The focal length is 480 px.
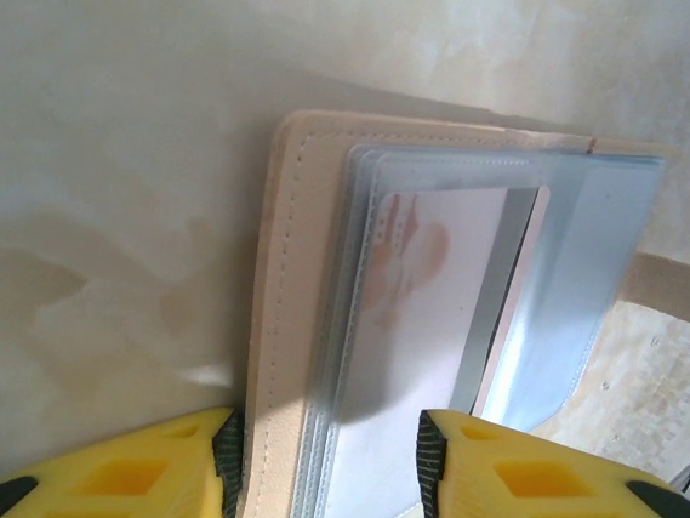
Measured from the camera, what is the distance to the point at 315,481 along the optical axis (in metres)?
0.106

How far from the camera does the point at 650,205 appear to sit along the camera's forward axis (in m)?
0.186

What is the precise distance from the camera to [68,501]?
0.057 m

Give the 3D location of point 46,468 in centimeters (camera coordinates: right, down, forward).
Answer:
(-4.1, 2.9, 6.4)

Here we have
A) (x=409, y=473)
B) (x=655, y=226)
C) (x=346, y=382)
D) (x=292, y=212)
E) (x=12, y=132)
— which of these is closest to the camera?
(x=12, y=132)

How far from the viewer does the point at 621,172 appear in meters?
0.157

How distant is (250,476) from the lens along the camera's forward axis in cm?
9.4

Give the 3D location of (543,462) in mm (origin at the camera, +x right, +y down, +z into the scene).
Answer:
(29, 30, 71)

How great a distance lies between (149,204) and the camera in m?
0.067

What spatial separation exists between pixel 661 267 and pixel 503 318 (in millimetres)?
101

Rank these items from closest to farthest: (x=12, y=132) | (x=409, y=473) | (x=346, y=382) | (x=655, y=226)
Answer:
1. (x=12, y=132)
2. (x=346, y=382)
3. (x=409, y=473)
4. (x=655, y=226)

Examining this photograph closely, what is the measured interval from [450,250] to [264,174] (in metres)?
0.050

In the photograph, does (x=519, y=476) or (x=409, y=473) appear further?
(x=409, y=473)

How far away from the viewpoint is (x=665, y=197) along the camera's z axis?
19.5 centimetres

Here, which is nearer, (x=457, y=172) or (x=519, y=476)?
(x=519, y=476)

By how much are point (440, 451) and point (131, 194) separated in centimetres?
6.2

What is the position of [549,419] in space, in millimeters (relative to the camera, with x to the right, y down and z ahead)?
(88, 69, 208)

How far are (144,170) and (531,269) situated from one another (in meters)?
0.112

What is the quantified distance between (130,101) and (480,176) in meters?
0.075

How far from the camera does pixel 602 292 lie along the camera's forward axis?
0.185 m

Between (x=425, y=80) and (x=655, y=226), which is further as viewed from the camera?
(x=655, y=226)

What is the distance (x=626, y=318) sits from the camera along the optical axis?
221mm
